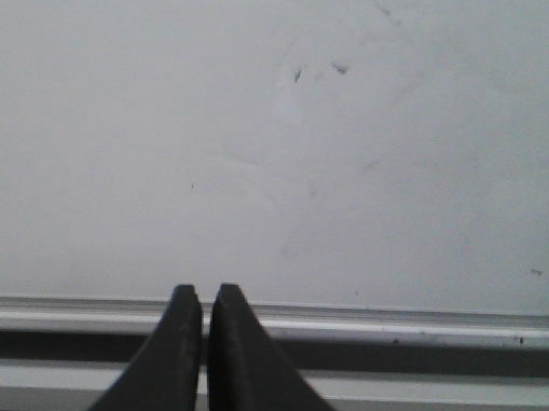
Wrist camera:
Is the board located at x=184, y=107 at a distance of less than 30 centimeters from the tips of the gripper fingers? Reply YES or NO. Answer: YES.
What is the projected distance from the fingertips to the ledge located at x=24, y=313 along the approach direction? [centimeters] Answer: About 13.5 centimeters.
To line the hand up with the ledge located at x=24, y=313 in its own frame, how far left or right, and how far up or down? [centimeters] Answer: Left 9.2 centimeters, then down 9.2 centimeters.
